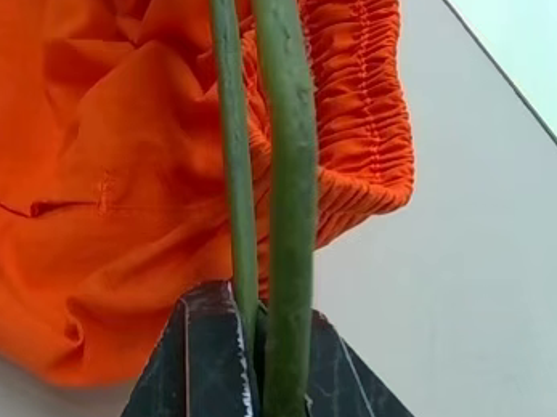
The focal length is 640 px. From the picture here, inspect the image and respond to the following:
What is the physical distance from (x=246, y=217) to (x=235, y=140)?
0.011 m

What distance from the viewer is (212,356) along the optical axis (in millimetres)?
69

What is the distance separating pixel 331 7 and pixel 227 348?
0.323 ft

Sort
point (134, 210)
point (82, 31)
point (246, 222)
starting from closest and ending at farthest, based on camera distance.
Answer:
point (246, 222) < point (134, 210) < point (82, 31)

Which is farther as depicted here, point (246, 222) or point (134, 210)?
point (134, 210)

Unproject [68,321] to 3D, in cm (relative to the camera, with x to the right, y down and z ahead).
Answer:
(-4.5, 2.4, 12.9)

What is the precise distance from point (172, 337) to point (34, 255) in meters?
0.079

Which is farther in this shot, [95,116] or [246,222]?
[95,116]

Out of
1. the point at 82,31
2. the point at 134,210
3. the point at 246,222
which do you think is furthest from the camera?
the point at 82,31

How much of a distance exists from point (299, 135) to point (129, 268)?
69 mm

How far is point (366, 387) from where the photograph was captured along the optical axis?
0.224 feet

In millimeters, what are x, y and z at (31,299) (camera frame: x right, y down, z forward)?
(-55, 20, 135)

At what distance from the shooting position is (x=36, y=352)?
12.8 cm

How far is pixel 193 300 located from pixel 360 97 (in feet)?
0.233

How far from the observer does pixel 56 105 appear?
6.93 inches

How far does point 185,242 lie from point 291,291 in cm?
5.6

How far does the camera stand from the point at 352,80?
0.137 meters

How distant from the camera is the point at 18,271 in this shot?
0.139 metres

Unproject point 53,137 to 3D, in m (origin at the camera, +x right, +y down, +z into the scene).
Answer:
(-0.062, -0.020, 0.170)

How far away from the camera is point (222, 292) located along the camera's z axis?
0.270ft

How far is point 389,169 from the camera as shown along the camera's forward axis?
0.419 ft

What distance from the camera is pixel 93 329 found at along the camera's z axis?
12.7 centimetres
